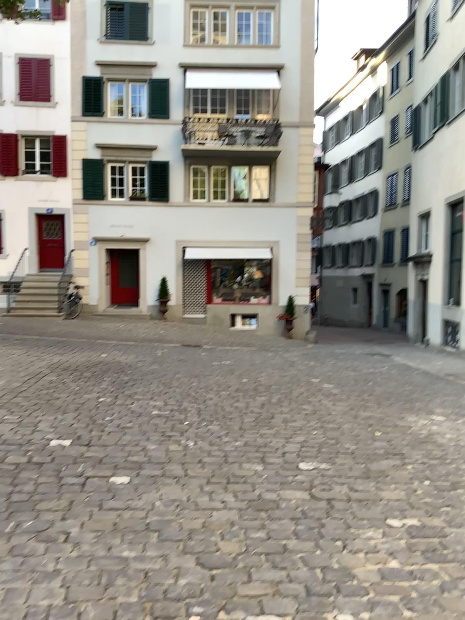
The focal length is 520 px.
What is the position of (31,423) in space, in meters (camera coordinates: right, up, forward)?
(-1.72, -1.03, 4.42)

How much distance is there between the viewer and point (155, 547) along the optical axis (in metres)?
2.52

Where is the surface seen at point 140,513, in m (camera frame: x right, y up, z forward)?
(-0.51, -1.17, 2.88)

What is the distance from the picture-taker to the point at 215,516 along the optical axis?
293cm

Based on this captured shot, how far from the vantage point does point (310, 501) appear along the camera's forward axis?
3.20m

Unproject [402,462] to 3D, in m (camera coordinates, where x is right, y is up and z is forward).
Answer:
(1.30, -1.22, 3.94)

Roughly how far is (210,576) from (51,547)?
2.56 ft

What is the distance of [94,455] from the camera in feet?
12.5

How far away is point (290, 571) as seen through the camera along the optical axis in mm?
2398

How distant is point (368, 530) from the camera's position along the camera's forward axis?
2.84m

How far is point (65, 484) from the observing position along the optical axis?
3229mm

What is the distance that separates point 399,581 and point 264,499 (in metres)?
1.03

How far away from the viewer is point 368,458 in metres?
4.02

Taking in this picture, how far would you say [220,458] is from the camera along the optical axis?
12.9 ft
